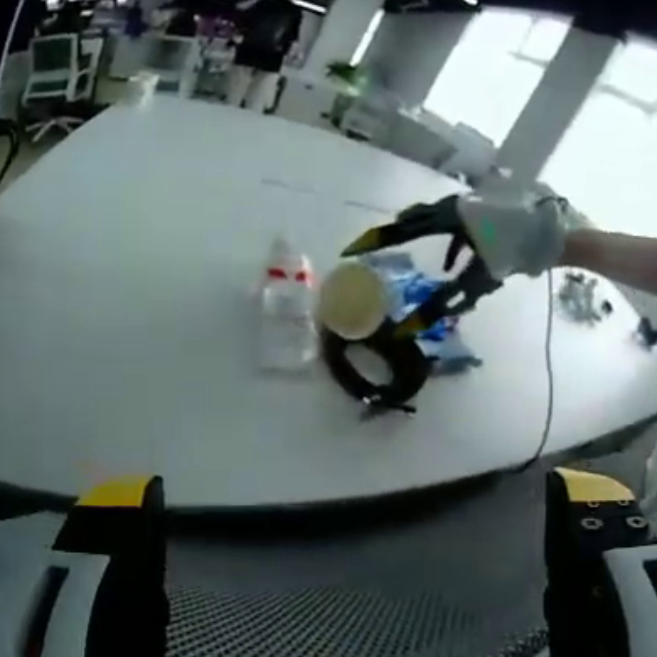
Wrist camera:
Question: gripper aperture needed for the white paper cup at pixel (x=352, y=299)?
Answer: approx. 7.0 centimetres

